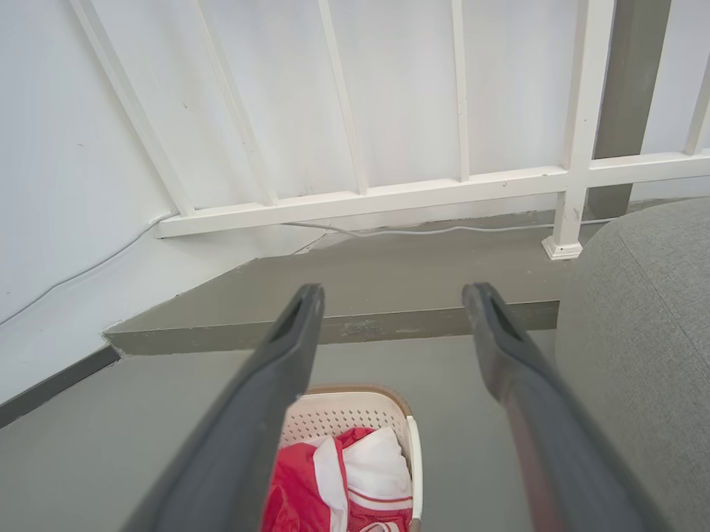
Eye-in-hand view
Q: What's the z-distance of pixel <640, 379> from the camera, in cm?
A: 27.4 centimeters
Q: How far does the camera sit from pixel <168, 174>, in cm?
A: 76.1 centimeters
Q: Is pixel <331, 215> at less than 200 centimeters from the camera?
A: yep
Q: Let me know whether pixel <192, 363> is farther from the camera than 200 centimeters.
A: nope
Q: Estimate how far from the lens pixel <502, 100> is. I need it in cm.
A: 76.0 centimeters
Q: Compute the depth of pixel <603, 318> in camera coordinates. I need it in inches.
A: 13.4 inches
